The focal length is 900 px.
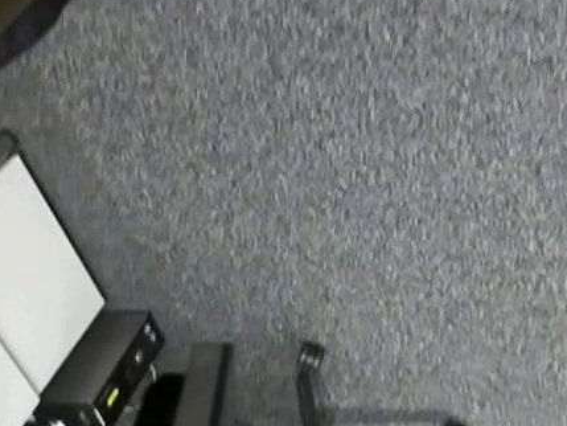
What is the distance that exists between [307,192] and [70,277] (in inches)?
25.98

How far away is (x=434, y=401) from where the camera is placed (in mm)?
2059

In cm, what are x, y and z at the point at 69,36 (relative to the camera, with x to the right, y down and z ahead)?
(-41.2, -33.9, 177.8)

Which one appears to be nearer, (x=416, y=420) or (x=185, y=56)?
(x=185, y=56)

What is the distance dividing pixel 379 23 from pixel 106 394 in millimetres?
1061

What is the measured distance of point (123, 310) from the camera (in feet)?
7.346

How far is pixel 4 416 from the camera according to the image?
1.896 meters

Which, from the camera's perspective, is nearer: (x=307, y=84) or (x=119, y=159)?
(x=307, y=84)

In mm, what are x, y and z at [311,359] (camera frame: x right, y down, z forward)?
(66, 341, 2083)

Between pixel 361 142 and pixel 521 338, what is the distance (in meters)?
0.542

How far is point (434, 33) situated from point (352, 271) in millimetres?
582

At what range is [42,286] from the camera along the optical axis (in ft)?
6.687

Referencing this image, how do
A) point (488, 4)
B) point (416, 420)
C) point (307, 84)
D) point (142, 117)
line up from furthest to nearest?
point (416, 420), point (142, 117), point (307, 84), point (488, 4)

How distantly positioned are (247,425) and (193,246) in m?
0.606

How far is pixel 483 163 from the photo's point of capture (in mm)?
1624

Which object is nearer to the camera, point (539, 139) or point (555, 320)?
point (539, 139)

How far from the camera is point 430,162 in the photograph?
1.664 m

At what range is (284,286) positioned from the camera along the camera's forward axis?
1997 mm

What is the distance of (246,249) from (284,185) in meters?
0.219

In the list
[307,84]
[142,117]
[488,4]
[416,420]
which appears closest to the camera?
[488,4]

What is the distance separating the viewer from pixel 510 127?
1559mm

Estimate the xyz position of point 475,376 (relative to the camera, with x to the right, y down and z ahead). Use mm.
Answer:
(422, 360, 1961)

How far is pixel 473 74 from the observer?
1.524 m
